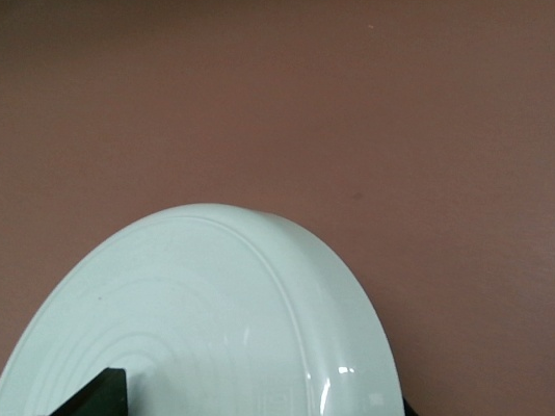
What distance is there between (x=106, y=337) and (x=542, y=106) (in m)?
0.266

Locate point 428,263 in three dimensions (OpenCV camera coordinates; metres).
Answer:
(0.077, 0.028, 0.204)

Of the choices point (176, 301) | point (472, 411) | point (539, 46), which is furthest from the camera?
point (539, 46)

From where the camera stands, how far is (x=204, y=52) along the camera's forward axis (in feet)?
0.976

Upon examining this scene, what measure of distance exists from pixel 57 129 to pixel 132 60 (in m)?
0.075

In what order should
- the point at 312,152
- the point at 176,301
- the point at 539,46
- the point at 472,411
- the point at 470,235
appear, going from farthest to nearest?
the point at 539,46 > the point at 312,152 > the point at 470,235 > the point at 472,411 > the point at 176,301

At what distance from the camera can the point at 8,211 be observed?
0.809 feet

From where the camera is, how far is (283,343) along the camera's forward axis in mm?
117

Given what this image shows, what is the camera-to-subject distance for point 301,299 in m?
0.121

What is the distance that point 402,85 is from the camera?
0.262m

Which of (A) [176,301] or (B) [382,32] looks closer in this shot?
(A) [176,301]

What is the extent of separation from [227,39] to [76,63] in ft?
0.385

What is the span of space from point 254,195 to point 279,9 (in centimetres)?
16.3

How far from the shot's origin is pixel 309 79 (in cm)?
27.3

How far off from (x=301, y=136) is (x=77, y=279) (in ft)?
0.490

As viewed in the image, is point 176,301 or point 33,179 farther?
point 33,179

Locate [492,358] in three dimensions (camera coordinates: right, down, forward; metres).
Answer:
(0.097, 0.068, 0.180)

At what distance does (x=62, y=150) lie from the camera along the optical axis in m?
0.267

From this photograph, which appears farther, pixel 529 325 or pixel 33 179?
pixel 33 179

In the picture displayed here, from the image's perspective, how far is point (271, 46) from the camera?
0.960 ft

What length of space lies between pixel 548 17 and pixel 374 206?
0.190 m

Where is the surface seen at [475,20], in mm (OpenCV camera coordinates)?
(137, -130, 284)

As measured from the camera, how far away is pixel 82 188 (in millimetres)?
250
